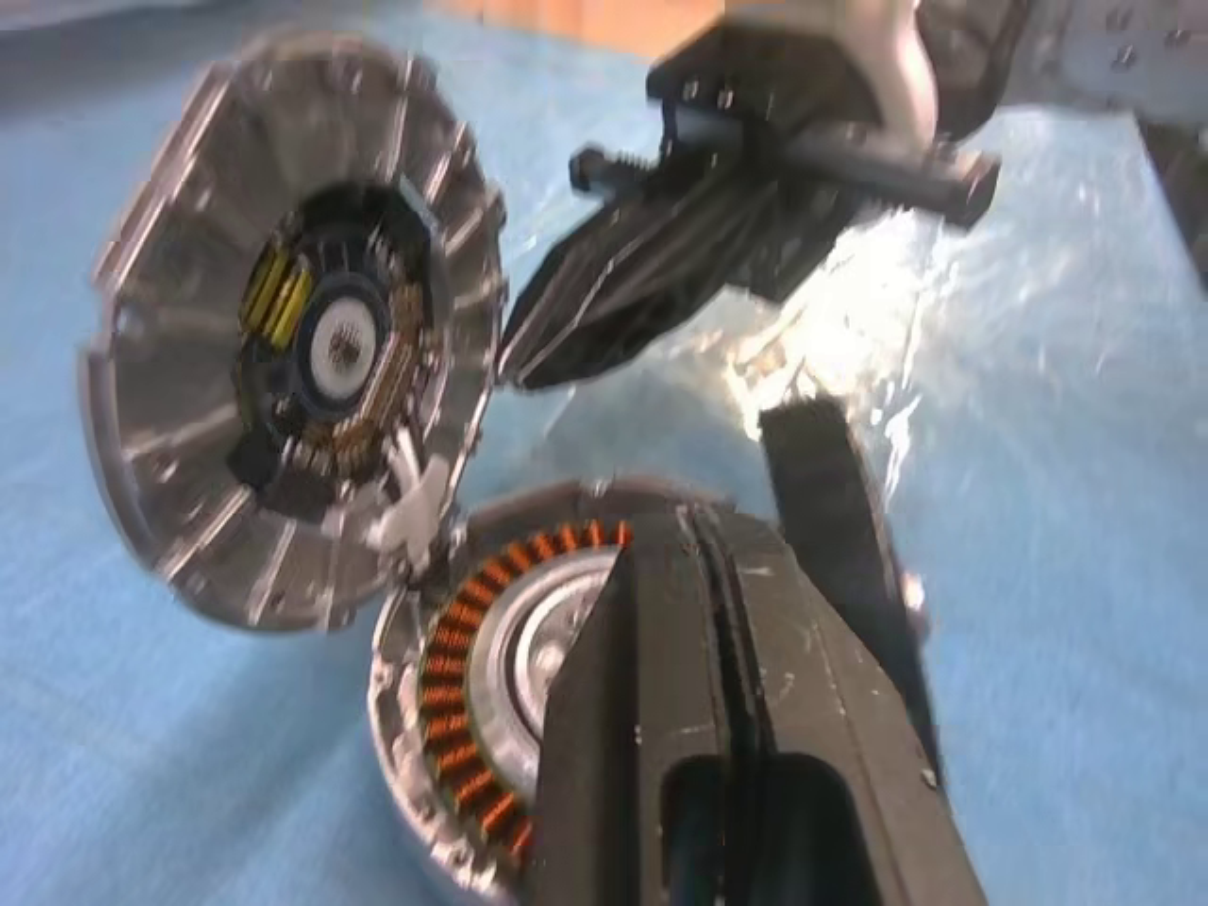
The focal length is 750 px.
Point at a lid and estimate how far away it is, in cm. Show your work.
Pixel: (287, 369)
Endpoints: (248, 624), (339, 37)
Size in pixels = √((339 - 248)² + (624 - 37)²) = 594 px
Actual size ≈ 7.9 cm
Distance from the camera = focal length · actual size / size in pixels = 750 · 7.9 / 594 = 10.0 cm
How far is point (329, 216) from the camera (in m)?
0.108
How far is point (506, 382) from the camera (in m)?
0.152
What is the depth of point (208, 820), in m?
0.143
